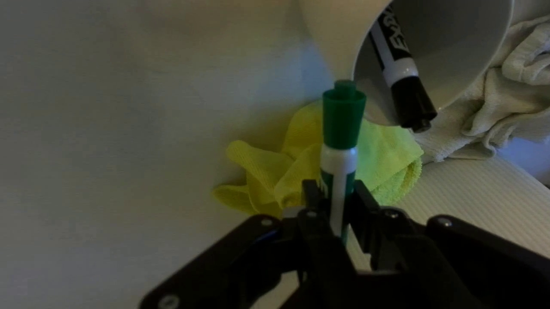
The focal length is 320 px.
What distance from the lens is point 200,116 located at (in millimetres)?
263

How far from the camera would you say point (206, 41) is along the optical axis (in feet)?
0.728

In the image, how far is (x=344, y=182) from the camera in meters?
0.144

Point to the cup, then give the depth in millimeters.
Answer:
[450, 47], 176 millimeters

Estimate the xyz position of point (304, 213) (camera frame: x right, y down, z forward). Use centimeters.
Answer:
(1.1, 2.3, 12.8)

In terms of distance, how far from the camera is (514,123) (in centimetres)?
34.2

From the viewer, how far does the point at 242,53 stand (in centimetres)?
23.5

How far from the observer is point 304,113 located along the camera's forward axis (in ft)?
0.908

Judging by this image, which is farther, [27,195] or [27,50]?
[27,195]

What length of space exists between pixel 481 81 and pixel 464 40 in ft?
0.595

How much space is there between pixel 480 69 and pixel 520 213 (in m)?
0.246

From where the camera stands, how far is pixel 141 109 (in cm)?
24.4

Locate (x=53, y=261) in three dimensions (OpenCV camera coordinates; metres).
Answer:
(-0.241, 0.114, 0.341)

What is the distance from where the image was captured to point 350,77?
5.58 inches

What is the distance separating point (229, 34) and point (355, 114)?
0.135 metres

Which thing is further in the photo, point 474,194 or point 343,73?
point 474,194

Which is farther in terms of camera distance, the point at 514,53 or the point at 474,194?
the point at 474,194

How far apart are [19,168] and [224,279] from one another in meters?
0.251

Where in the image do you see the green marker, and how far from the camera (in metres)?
(343,122), 0.129 metres

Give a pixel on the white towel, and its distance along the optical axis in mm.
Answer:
[485,111], 321 mm
